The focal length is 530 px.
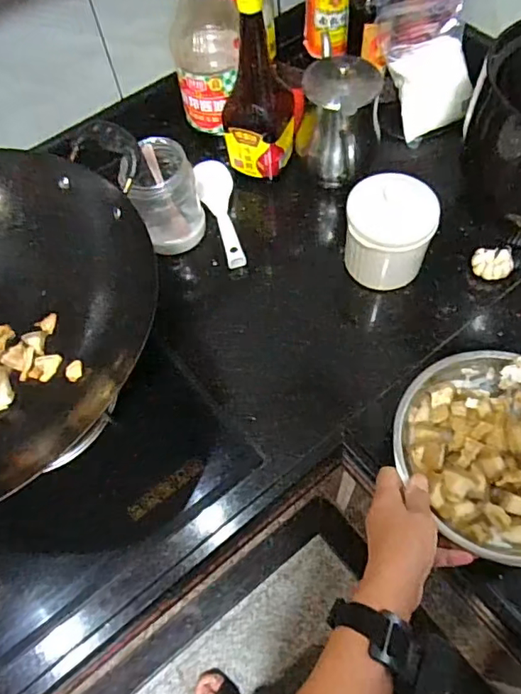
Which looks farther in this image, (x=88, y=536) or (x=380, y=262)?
(x=380, y=262)

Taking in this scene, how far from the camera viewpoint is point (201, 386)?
64.1 cm

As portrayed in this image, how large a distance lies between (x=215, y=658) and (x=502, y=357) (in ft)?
3.14

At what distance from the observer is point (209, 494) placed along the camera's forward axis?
0.59 meters

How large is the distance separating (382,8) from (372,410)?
1.826 feet

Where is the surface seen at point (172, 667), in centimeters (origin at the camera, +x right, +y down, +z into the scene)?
(-19.1, 69.1, 114.0)

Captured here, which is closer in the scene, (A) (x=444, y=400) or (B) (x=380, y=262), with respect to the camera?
(A) (x=444, y=400)

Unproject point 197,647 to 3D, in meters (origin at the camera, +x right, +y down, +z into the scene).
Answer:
(-0.137, 0.657, 1.155)

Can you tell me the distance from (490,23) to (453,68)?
0.07 m

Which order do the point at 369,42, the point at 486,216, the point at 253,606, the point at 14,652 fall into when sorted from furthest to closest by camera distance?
1. the point at 253,606
2. the point at 369,42
3. the point at 486,216
4. the point at 14,652

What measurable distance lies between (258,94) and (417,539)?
557mm

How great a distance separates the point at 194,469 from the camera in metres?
0.60

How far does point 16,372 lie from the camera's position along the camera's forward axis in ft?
1.86

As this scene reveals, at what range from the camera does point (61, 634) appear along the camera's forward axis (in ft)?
1.74

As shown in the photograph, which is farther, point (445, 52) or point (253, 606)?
point (253, 606)

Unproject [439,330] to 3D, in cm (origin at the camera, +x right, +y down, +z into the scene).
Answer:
(22.3, -2.1, 66.0)

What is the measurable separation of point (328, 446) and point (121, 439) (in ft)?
0.78

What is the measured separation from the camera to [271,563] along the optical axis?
3.968ft

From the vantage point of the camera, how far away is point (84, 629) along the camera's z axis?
53.0cm

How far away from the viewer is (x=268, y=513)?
58.3 cm

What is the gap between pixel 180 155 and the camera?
2.219 ft

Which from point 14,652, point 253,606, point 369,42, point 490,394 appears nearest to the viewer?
point 14,652

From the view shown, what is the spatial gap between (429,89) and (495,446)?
21.67 inches
